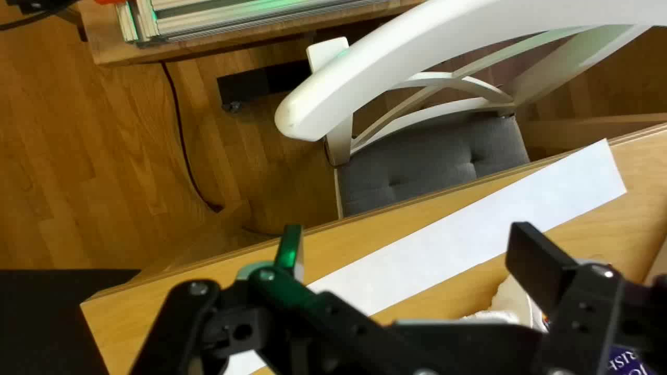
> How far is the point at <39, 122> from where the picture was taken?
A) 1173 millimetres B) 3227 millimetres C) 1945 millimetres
A)
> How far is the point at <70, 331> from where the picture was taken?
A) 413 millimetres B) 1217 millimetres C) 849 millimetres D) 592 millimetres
B)
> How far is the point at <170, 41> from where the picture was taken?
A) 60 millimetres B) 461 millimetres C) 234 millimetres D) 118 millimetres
B)
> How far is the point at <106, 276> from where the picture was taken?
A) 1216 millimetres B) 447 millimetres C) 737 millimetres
A)
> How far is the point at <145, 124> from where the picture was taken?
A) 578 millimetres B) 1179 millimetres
B)
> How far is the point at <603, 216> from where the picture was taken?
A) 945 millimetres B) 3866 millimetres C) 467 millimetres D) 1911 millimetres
C)
